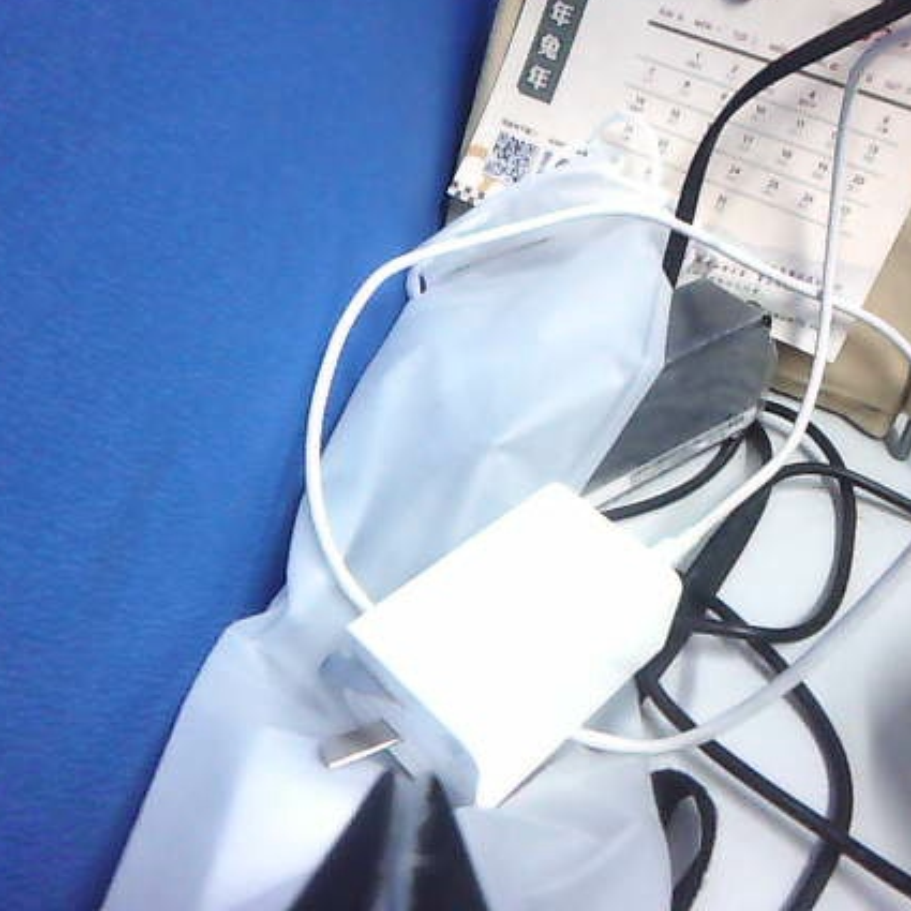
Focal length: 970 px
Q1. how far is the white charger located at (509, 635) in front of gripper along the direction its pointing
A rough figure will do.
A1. The white charger located at (509, 635): 10 centimetres.

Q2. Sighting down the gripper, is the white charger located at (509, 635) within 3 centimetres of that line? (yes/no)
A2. no

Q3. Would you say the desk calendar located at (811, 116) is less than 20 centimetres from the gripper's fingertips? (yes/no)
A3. no

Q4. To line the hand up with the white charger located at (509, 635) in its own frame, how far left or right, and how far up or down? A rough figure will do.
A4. It's 1 centimetre to the right and 7 centimetres down.

